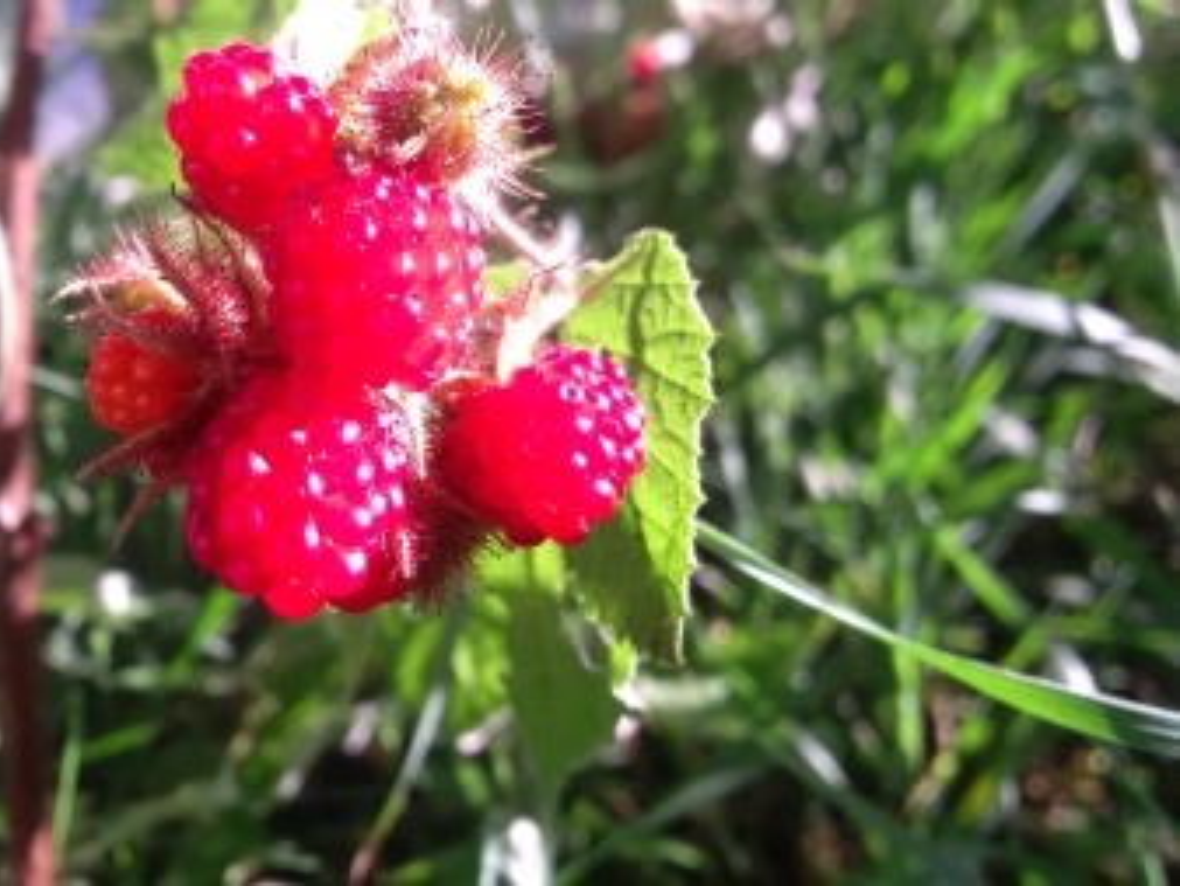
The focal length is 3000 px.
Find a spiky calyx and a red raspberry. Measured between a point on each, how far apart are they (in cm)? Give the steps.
Spiky calyx: at (432, 110), depth ≈ 18.1 cm
Red raspberry: at (302, 495), depth ≈ 17.3 cm
Difference across the image ≈ 2.4 cm
Depth difference = 18.1 − 17.3 = 0.8 cm
Total distance = √(difference across the image² + depth difference²) = √(2.4² + 0.8²) = 2.5 cm
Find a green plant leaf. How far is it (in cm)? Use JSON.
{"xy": [677, 407], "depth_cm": 18.9}
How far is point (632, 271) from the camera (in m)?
0.19
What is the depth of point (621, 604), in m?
0.19
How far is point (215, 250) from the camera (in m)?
0.19
